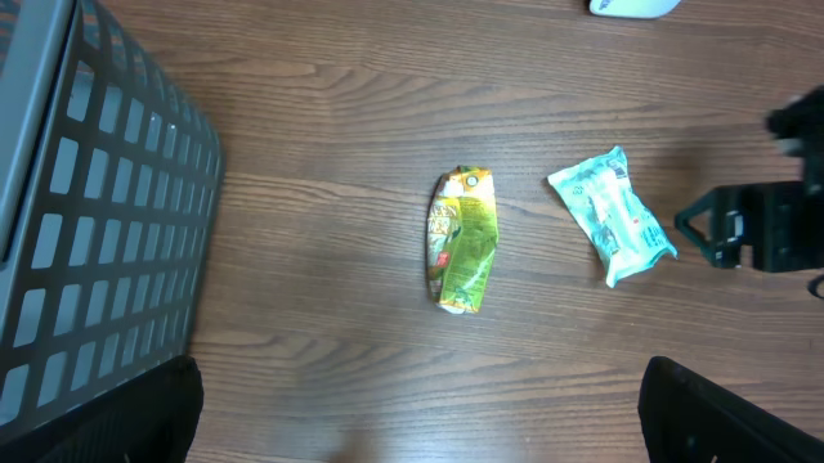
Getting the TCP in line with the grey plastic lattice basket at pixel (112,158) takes 16.7 cm to the left and 0.8 cm up.
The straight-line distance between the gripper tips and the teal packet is 39.1 cm.
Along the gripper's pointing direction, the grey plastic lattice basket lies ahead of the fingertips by 15.3 cm.
